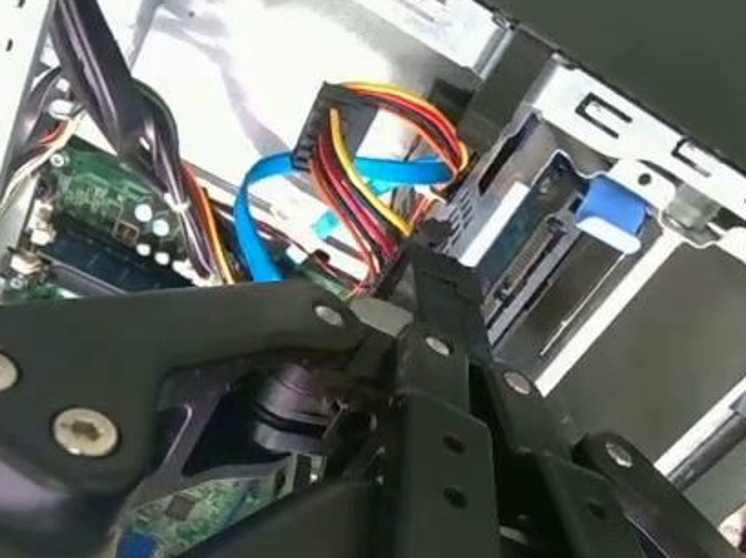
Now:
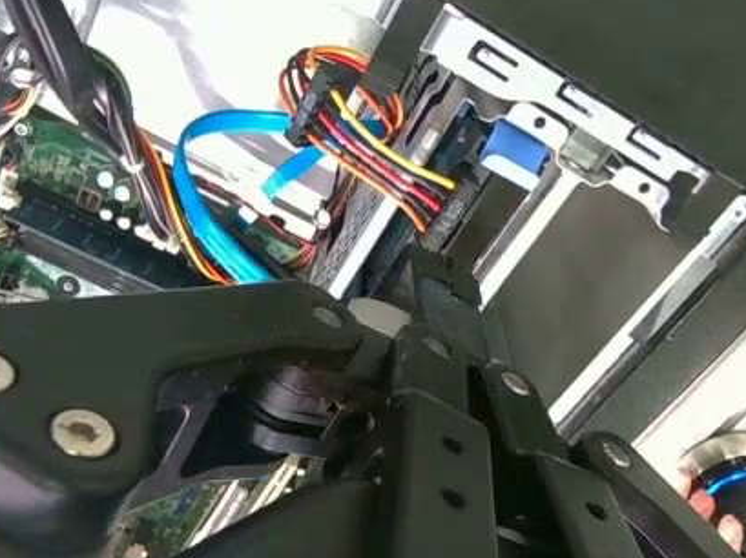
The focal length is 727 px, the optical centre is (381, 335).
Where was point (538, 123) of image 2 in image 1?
[643, 180]
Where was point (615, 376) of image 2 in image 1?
[711, 450]
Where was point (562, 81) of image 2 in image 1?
[679, 138]
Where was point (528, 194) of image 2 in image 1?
[621, 255]
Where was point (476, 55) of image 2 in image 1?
[585, 109]
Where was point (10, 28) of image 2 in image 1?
[54, 62]
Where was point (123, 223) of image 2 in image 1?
[161, 258]
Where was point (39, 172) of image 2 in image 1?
[74, 204]
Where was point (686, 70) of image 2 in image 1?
out of view
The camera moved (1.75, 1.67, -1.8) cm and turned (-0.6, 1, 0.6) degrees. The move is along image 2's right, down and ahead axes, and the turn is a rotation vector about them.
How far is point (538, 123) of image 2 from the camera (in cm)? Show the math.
Same point in image 1: (643, 180)
Lens distortion: small
Without the rotation = (643, 180) rotated by (0.6, -1, -0.6) degrees = (628, 170)
Disparity in x = 628 - 538 = 90 px
Pixels from centre = 628 - 381 = 247 px
Depth = (focal length * move right - pixels from centre * move ahead) / disparity = (727 * 1.75 - 247 * (-1.8)) / 90 = (1272.25 - (-444.6)) / 90 = 1716.85 / 90 = 19.1 cm
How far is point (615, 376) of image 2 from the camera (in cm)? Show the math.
Same point in image 1: (711, 450)
Lens distortion: small
Without the rotation = (711, 450) rotated by (0.6, -1, -0.6) degrees = (696, 438)
Disparity in x = 696 - 615 = 81 px
Pixels from centre = 696 - 381 = 315 px
Depth = (focal length * move right - pixels from centre * move ahead) / disparity = (727 * 1.75 - 315 * (-1.8)) / 81 = (1272.25 - (-567)) / 81 = 1839.25 / 81 = 22.7 cm
